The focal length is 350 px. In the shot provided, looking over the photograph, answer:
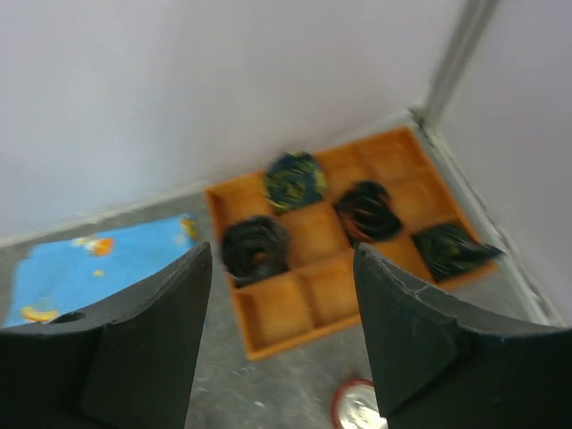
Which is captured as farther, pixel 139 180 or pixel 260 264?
pixel 139 180

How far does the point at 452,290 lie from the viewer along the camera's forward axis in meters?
0.497

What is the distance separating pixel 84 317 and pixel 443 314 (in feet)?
0.260

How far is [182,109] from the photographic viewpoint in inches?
18.20

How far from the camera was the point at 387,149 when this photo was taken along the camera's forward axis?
60.2 centimetres

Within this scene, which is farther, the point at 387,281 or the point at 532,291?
the point at 532,291

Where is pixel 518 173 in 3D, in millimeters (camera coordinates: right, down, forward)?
(331, -59, 491)

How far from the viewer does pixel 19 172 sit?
0.473 metres

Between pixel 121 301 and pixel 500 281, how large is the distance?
1.797ft

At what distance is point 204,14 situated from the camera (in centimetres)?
36.8

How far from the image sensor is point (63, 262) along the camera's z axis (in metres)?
0.540

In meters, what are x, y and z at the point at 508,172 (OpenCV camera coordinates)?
(0.328, -0.063, 0.511)

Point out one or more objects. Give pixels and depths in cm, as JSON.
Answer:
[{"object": "orange tray", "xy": [304, 299], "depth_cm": 49.6}]

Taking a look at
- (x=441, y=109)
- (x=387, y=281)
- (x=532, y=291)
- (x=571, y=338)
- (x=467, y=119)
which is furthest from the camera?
(x=441, y=109)

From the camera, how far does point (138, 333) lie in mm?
76

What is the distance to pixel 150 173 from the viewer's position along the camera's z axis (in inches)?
21.32

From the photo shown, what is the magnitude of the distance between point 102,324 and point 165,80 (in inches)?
16.32

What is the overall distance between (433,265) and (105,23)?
0.475 m
